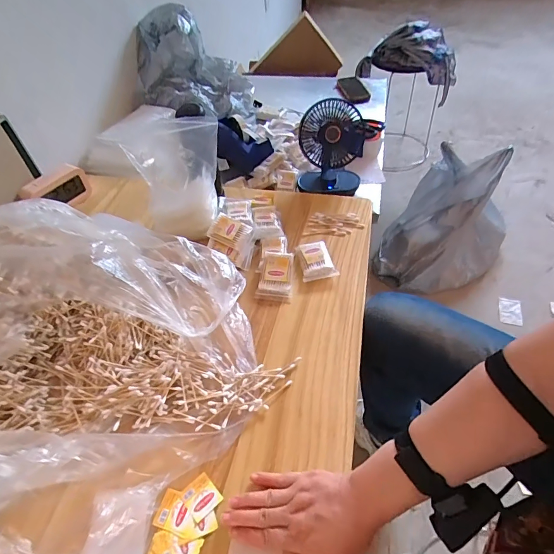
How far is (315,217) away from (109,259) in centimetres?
42.7

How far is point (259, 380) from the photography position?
1.828 ft

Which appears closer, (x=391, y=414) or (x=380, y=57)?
(x=391, y=414)

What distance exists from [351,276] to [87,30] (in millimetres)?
1145

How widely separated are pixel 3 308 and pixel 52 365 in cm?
10.9

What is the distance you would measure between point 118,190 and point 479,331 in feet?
2.702

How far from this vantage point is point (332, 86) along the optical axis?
145.4 cm

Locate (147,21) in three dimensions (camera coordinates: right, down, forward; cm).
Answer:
(-41.3, -81.2, 120.8)

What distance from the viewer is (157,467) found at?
48.2cm

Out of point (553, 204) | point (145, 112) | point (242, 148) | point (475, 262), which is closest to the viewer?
point (242, 148)

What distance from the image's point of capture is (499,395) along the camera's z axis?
351 mm

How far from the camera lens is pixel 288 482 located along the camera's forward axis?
17.94 inches

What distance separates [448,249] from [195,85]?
96.0 centimetres

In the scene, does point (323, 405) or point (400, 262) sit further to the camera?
point (400, 262)

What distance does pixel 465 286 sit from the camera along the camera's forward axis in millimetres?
1259

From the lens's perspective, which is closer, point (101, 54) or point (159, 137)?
point (159, 137)

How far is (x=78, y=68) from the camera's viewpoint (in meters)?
1.236

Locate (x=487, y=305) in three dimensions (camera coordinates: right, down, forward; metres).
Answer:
(0.689, 0.094, 1.244)

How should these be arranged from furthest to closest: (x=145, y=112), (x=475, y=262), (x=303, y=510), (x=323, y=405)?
(x=475, y=262) → (x=145, y=112) → (x=323, y=405) → (x=303, y=510)

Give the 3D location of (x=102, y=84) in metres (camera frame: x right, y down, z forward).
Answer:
(-0.593, -0.655, 1.292)

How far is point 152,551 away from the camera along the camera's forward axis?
430mm

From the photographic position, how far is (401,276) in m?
1.290

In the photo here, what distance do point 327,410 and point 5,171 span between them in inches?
33.26
